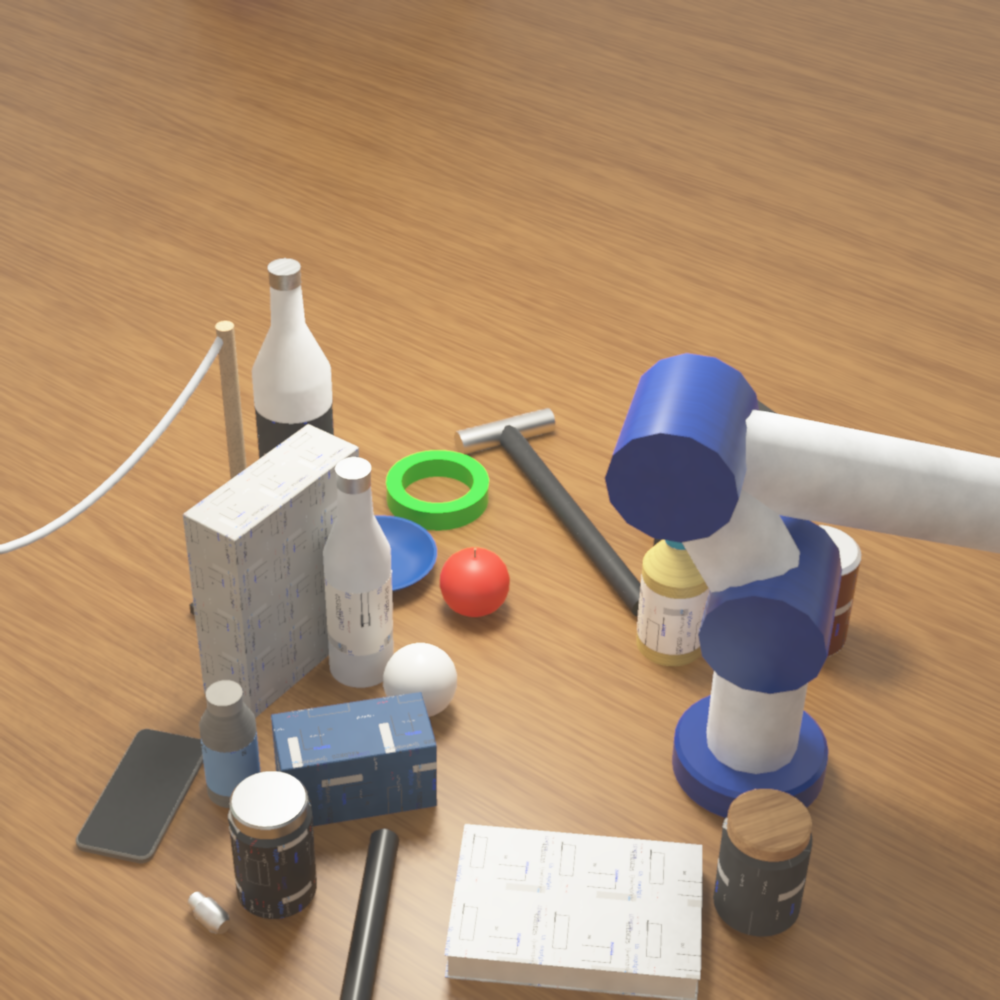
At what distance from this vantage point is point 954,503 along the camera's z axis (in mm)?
1421

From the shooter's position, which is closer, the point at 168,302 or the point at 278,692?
the point at 278,692

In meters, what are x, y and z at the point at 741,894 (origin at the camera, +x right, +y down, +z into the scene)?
(0.189, 0.309, 1.391)

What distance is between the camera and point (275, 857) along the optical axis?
1.38 metres

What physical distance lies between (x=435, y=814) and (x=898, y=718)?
17.16 inches

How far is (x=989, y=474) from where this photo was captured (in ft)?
4.72

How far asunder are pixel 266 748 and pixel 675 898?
0.40 metres

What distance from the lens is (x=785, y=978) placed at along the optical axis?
138.9cm

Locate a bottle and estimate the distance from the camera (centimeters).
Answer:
(227, 741), 147.0 centimeters

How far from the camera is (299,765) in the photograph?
1.46 m

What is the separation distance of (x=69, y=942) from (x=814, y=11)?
6.792ft

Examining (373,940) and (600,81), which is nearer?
(373,940)

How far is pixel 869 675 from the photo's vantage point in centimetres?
166.1

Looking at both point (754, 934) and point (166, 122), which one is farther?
point (166, 122)

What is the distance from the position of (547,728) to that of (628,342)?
65.1 cm

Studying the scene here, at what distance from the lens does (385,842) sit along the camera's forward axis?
1.46m

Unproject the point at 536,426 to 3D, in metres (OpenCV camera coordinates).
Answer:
(0.040, -0.080, 1.936)

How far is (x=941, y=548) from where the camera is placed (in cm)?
181.1
